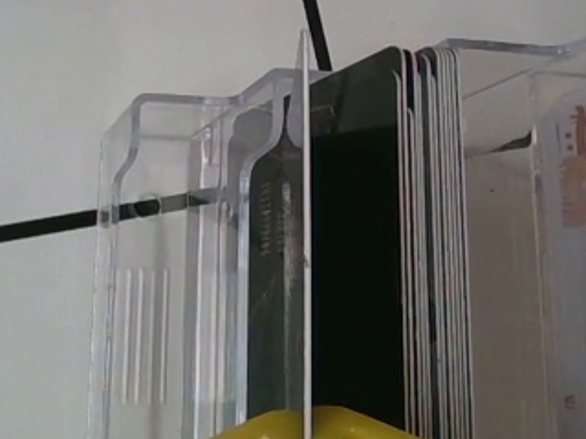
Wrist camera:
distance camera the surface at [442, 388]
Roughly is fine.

11 cm

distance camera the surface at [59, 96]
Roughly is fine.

17 cm

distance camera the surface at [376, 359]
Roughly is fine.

11 cm

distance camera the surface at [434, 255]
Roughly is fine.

11 cm

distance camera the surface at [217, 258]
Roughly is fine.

18 cm

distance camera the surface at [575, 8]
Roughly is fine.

22 cm

